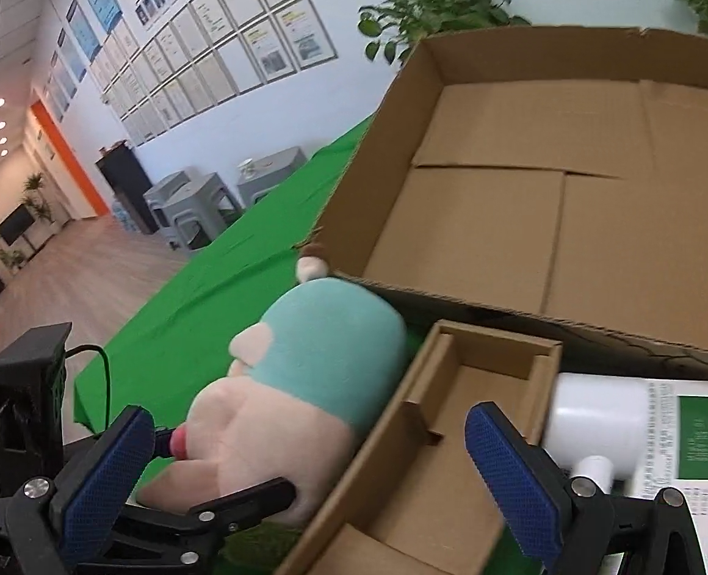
Prompt: How do the spot at pixel 450,477 and the spot at pixel 38,72 compare, which is closer to the camera?
Response: The spot at pixel 450,477.

Prompt: How far off is the spot at pixel 36,275 from whoever took this picture?
Response: Roughly 169.0 inches.

Prompt: Which of the spot at pixel 11,260 and the spot at pixel 202,311 is at the front, depth-wise?
Response: The spot at pixel 202,311.

